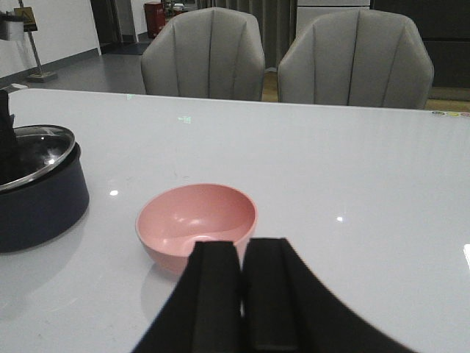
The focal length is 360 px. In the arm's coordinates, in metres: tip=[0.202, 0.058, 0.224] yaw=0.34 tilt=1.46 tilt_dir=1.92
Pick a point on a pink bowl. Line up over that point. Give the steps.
Pink bowl: pixel (188, 215)
Going straight down, the gripper lands at: (241, 267)
Error right in the image ~ -0.075 m
Error up in the image ~ 0.288 m
Image right, in the arm's axes = (cos(yaw), sin(yaw)) = (cos(0.34), sin(0.34)) = (0.943, 0.333)
Image up, in the arm's axes = (-sin(yaw), cos(yaw)) = (-0.333, 0.943)
Move = error right * image right + error up * image up = -0.075 * (0.943, 0.333) + 0.288 * (-0.333, 0.943) = (-0.167, 0.247) m
New position = tip + move = (0.202, 0.058) + (-0.167, 0.247) = (0.035, 0.305) m
Distance to move = sqrt((-0.167)**2 + 0.247**2) = 0.298 m
Lined up to begin with (within 0.02 m)? 0.298 >= 0.02, so no
